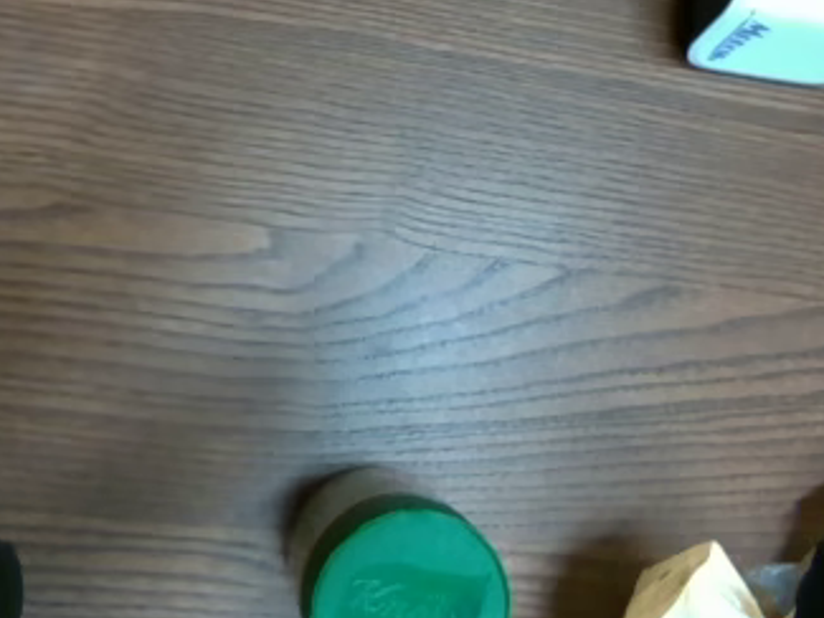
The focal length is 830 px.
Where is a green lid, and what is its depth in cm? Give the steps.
Pixel: (409, 586)
Endpoints: (308, 607), (508, 607)
Size in pixels = 508 − 308 = 200 px
Physical size ≈ 6.5 cm
Distance from the camera = focal length × physical size / size in pixels = 830 × 6.5 / 200 = 27.0 cm
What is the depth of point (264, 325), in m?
0.34
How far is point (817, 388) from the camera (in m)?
0.39
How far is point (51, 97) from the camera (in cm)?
33.0
